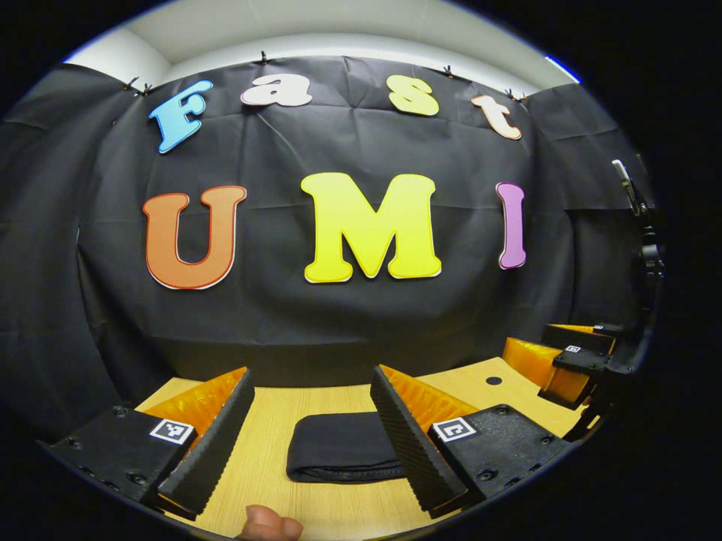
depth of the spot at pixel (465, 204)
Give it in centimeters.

Close to 65.7 cm.

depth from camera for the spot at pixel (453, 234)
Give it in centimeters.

About 64.3 cm from the camera.

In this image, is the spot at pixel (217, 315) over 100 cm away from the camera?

No.

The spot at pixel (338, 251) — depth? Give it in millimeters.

Close to 575 mm.

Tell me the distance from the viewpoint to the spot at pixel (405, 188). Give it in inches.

The depth is 23.8 in.

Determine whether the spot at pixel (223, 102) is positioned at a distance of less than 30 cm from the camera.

No.

